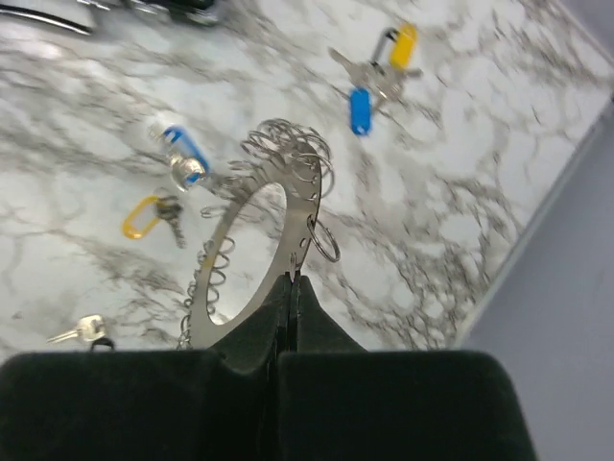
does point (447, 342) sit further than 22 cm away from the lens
yes
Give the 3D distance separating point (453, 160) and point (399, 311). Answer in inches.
7.2 in
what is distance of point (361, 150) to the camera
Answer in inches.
15.8 in
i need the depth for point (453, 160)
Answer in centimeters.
42.5 cm
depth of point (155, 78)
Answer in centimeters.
35.5 cm
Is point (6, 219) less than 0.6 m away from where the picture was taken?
yes
